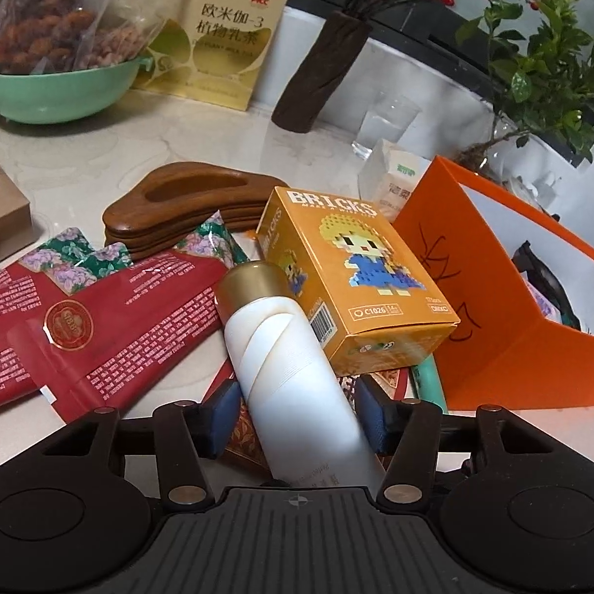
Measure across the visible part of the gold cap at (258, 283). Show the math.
Physical size ≈ 3.7 cm
Opposite edges: (215, 300), (284, 273)
Apparent size = √((284 − 215)² + (300 − 273)²) = 74 px
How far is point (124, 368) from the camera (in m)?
0.148
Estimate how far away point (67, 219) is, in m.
0.209
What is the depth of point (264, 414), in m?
0.137
